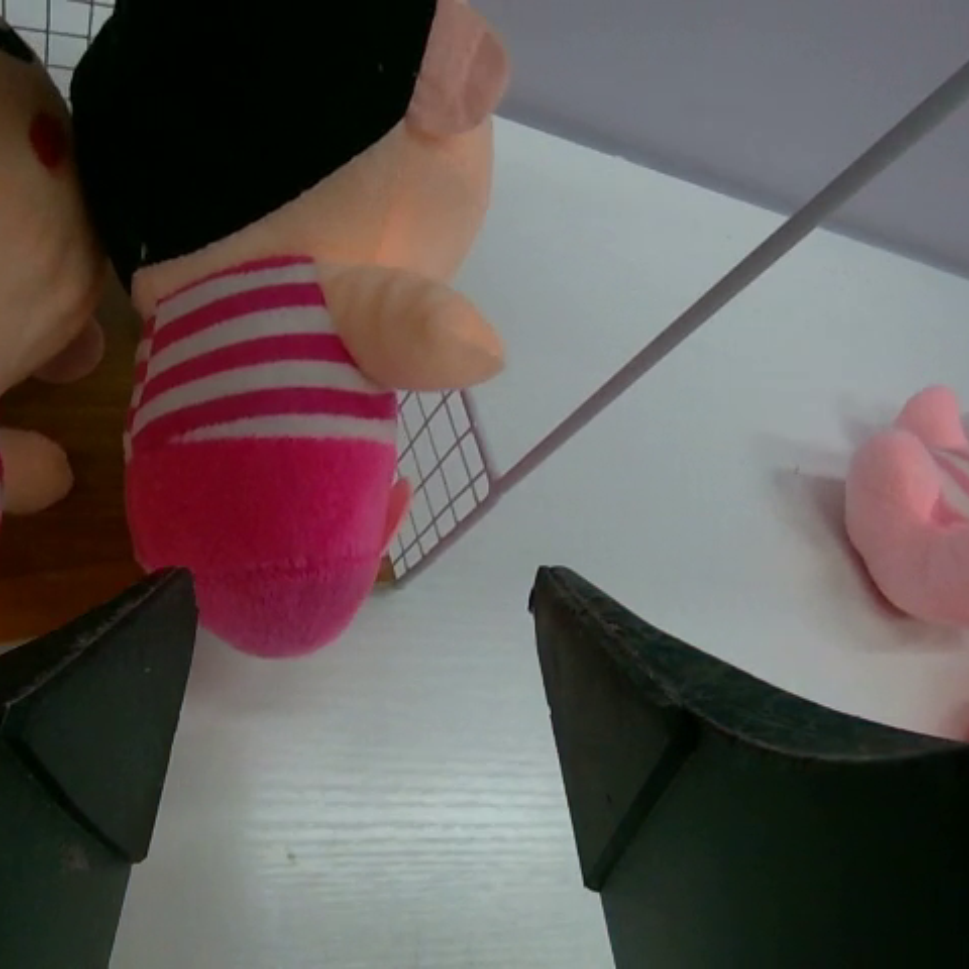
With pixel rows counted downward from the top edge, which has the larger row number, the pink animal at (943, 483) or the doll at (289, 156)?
The pink animal.
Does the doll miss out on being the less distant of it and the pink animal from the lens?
No.
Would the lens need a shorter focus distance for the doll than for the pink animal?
Yes.
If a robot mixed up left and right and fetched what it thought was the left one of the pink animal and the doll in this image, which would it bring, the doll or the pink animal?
The pink animal.
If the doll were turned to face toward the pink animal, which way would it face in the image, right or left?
Right.
